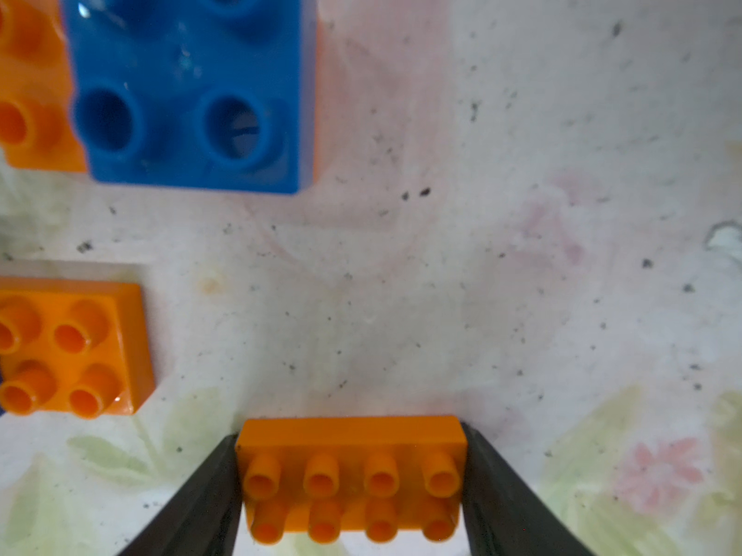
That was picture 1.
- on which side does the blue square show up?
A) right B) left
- B)
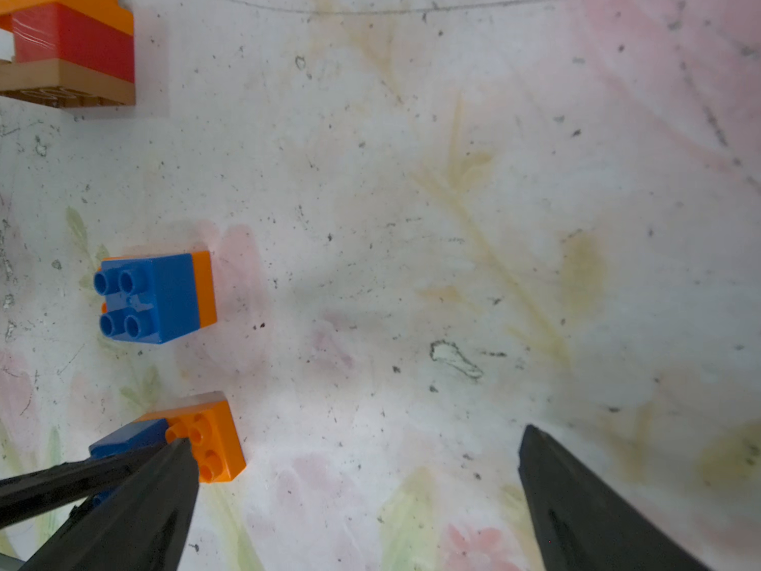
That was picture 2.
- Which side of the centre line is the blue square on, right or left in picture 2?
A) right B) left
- B)
